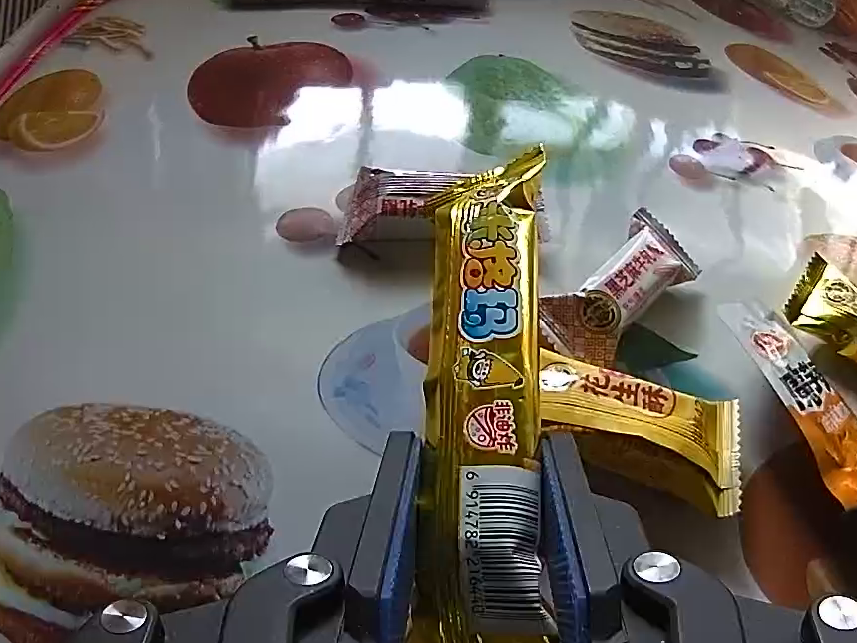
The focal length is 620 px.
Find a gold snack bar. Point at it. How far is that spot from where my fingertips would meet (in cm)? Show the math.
Where the fingertips would meet: pixel (471, 456), depth ~ 13.1 cm
Gold snack bar: pixel (652, 434), depth ~ 15.5 cm
Forward = object depth - fingertip depth = 15.5 - 13.1 = 2.4 cm
Right of the fingertips ~ 4.8 cm
Down from the fingertips ~ 0.2 cm
Distance = sqrt(forward**2 + right**2 + down**2) = sqrt(2.4**2 + 4.8**2 + 0.2**2) = 5.4 cm
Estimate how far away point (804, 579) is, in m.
0.153
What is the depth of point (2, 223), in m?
0.195
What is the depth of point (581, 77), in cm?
31.1
